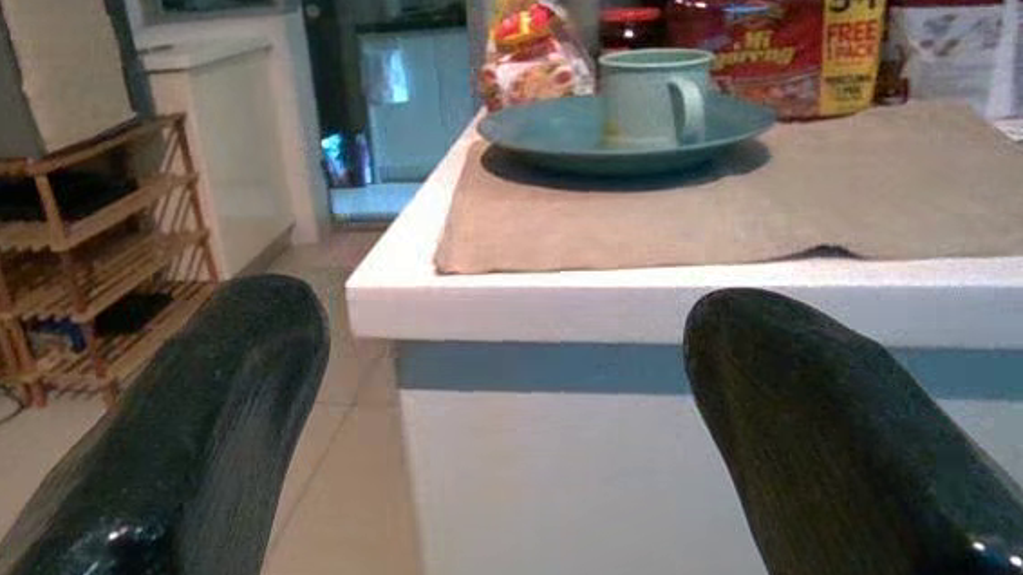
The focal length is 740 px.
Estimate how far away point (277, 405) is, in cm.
8.5
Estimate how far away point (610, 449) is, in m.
0.420
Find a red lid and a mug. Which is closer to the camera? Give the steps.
Red lid: at (619, 15), depth ≈ 72.0 cm
Mug: at (644, 80), depth ≈ 50.6 cm
Depths: 50.6 < 72.0
Closer to the camera: mug
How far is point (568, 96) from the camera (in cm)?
68.3
